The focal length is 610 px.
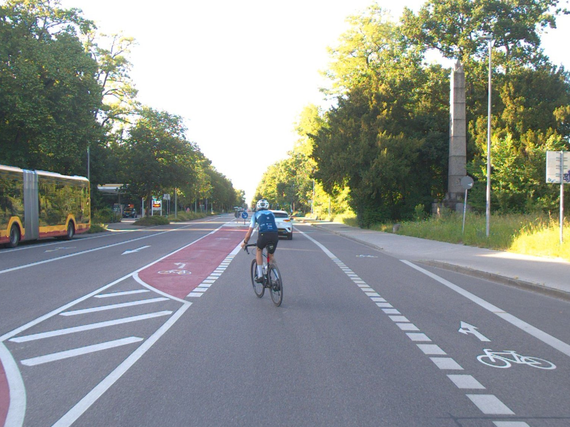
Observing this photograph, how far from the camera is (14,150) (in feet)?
126

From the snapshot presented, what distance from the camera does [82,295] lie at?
1068 centimetres

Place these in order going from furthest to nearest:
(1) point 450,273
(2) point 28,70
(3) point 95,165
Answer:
(3) point 95,165
(2) point 28,70
(1) point 450,273

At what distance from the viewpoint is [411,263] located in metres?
19.4

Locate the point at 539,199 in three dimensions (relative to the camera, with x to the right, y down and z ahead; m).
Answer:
(16.70, -0.89, 39.76)

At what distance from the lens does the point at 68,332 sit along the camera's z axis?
7.61m

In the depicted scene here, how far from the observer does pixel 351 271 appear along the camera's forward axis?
16073mm

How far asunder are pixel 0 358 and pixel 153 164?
176 ft

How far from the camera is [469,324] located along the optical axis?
340 inches

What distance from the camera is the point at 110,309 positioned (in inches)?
368

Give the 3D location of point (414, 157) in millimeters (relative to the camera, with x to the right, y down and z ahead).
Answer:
(9673, -4036, 45489)

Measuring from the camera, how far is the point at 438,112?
4949 cm

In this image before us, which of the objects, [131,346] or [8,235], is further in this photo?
[8,235]

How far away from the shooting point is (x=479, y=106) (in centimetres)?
4497

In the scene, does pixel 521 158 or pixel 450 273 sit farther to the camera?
pixel 521 158

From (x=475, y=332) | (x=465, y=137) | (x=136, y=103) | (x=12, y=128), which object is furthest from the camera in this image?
(x=136, y=103)

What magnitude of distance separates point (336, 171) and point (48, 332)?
130 ft

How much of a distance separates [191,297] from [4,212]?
1701cm

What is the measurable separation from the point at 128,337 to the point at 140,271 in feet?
24.7

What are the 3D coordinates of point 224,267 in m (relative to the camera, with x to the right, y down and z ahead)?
(-1.59, 1.36, 16.13)

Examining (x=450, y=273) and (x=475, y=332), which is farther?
(x=450, y=273)

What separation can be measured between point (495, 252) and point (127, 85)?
5412 centimetres

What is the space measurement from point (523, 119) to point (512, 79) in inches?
127
